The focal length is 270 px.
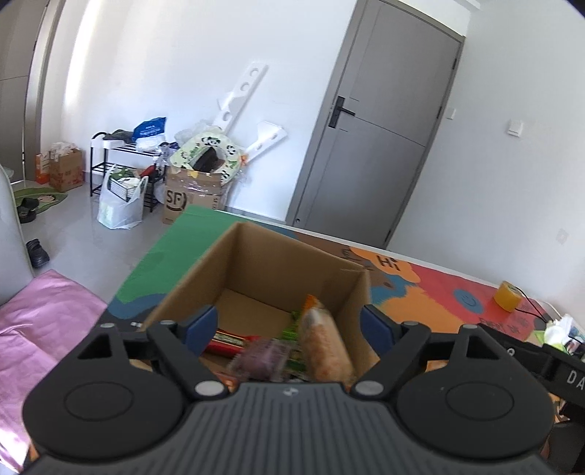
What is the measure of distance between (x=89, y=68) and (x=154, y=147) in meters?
1.052

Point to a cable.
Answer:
[536,315]

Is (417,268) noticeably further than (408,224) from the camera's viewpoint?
No

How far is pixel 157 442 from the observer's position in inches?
1.53

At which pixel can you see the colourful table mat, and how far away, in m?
(431, 292), 0.496 m

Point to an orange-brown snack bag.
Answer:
[325,344]

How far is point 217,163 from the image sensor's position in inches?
60.68

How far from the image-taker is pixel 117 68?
1430mm

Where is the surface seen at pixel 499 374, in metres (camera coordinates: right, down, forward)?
(0.059, 0.037, 0.053)

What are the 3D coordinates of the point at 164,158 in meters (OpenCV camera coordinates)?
(-0.775, -0.534, 1.499)

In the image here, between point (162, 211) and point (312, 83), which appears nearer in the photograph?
point (312, 83)

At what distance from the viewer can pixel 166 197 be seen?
64.05 inches

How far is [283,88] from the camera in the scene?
1.588 meters

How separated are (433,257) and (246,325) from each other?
4.982 ft

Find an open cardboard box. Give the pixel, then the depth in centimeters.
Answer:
(289,263), 30.0 centimeters

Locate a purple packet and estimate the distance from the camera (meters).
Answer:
(261, 360), 0.202 meters

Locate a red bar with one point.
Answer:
(230,342)

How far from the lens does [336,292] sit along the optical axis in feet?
0.994

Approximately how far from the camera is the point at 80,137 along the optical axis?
1676mm

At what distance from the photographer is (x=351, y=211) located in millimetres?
2026

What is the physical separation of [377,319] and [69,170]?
8.147ft

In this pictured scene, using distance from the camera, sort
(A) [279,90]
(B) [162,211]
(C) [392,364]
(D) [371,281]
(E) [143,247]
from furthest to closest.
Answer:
(B) [162,211] > (A) [279,90] > (E) [143,247] > (D) [371,281] > (C) [392,364]

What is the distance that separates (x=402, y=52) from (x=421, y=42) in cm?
19.6
